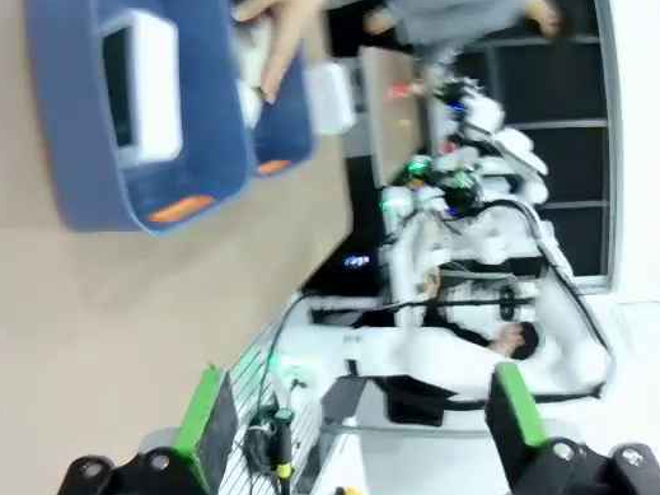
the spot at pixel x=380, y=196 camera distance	1.92 metres
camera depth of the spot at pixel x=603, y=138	3.87 metres
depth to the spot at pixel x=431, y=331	0.93 metres
